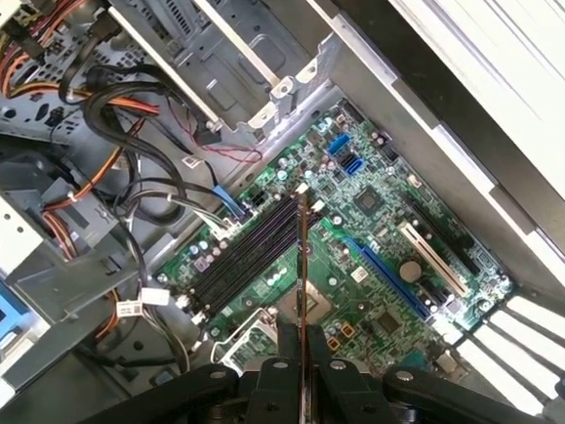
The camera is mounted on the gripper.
**Question:** Please report the distance between the lens and the spot at pixel (94,377). Reply in plain English.
**Answer:** Depth: 367 millimeters.

**Question:** Can you tell how far the spot at pixel (67,409) is from the camera? Reply in plain English.
**Answer:** Looks like 313 millimeters.

**Question:** For this image, is the spot at pixel (281,33) less than 210 millimeters away from the camera? (yes/no)
**Answer:** No

**Question:** From where this photo was taken, how far away is the spot at pixel (189,192)? Reply in plain English.
**Answer:** Approximately 366 millimeters.

